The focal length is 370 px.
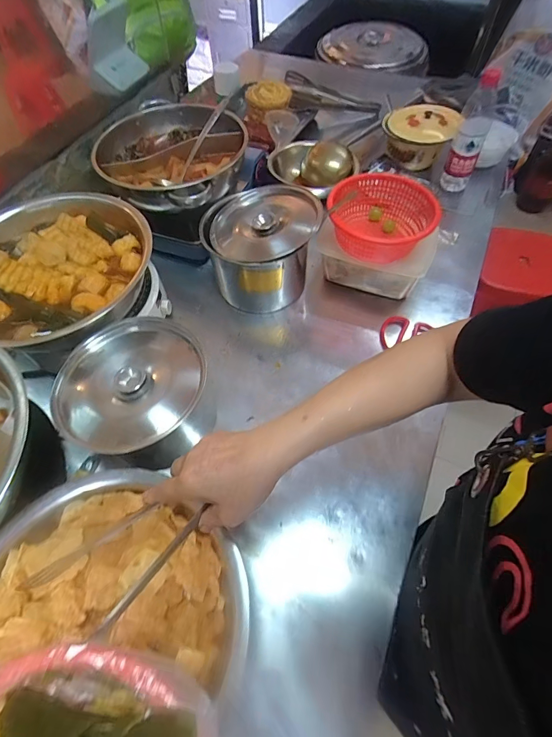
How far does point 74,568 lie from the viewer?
0.423 metres

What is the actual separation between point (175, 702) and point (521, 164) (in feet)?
8.595

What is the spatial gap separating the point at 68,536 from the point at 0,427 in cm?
15.8

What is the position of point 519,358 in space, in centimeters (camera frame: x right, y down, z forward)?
(23.6, -1.0, 36.2)

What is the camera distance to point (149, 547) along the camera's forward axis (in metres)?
0.450

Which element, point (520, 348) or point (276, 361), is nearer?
point (520, 348)

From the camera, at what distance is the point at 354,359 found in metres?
0.645

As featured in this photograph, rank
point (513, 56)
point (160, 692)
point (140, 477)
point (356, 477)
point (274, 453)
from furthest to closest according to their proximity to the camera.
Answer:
point (513, 56) > point (356, 477) > point (140, 477) > point (274, 453) > point (160, 692)

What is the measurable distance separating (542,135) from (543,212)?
373 mm

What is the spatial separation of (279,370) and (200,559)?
1.035 feet

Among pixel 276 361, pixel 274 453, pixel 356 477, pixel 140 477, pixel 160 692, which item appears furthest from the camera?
pixel 276 361

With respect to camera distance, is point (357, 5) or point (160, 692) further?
point (357, 5)

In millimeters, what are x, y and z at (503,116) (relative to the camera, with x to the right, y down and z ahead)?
(615, -680, 1007)

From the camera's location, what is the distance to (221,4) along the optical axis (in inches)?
67.45

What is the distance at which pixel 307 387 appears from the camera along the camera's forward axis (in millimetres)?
619

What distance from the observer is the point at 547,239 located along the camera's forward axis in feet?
3.853

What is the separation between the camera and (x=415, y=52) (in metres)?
1.377

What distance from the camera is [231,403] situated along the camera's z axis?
61.2 cm

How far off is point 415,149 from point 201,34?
5.827 feet

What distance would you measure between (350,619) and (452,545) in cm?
24.2

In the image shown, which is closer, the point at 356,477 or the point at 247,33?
the point at 356,477

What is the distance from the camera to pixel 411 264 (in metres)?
0.647

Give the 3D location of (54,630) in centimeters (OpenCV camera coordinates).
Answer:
(-23.7, 28.0, 39.8)
